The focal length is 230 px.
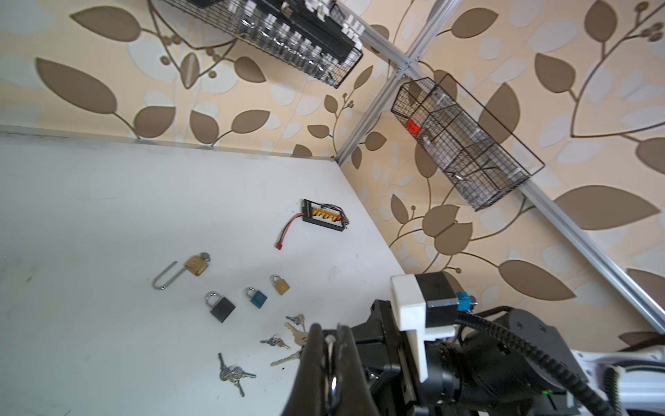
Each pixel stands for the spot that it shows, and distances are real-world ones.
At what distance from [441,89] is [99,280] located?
0.88m

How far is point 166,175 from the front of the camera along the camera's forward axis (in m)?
0.52

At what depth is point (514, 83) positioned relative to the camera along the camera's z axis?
0.60 m

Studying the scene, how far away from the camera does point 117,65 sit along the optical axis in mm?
434

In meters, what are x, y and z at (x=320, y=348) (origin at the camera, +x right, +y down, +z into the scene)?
(-0.004, 0.045, 0.078)

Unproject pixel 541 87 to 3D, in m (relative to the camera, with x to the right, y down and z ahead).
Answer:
(0.511, -0.273, 0.564)

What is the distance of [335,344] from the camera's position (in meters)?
0.08

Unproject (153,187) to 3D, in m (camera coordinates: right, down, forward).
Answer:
(-0.375, -0.040, 0.485)

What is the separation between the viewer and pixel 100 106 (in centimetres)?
46.8

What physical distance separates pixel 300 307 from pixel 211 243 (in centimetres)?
22.7

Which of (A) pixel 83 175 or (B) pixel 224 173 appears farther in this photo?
(B) pixel 224 173

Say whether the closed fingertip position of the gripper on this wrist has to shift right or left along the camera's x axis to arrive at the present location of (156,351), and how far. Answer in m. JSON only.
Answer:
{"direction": "left", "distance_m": 0.258}

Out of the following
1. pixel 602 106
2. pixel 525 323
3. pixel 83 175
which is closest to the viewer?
pixel 525 323

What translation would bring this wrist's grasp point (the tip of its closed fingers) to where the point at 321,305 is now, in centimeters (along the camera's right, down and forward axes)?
(-2.4, 15.9, 43.9)

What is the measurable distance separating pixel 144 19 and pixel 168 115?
183 mm

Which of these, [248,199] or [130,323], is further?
[248,199]

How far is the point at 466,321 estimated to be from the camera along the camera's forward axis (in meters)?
0.19

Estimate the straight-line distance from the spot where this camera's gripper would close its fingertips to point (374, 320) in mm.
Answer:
160

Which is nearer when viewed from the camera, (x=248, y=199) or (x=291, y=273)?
(x=291, y=273)

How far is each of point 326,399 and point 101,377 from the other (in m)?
0.41

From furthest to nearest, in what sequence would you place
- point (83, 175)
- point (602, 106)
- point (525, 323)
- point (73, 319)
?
point (602, 106), point (83, 175), point (73, 319), point (525, 323)

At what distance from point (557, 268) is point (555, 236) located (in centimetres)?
7.4

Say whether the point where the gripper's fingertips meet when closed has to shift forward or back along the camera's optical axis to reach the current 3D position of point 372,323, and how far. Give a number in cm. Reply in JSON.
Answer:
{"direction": "forward", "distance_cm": 14.0}

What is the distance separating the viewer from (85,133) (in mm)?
485

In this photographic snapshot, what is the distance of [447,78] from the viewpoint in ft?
2.30

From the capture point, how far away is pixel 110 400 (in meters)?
0.29

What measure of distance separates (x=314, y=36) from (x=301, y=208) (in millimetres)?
405
